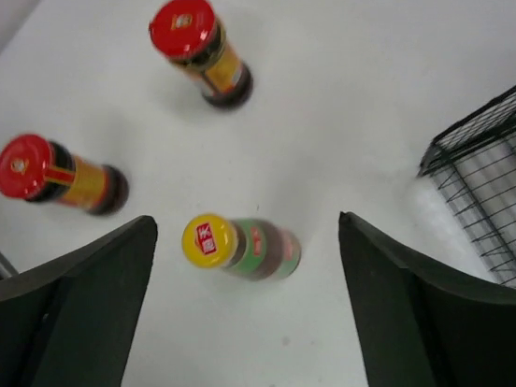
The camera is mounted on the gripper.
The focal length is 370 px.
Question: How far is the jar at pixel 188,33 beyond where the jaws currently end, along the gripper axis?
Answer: It's 0.229 m.

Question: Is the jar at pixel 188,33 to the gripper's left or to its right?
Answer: That's left.

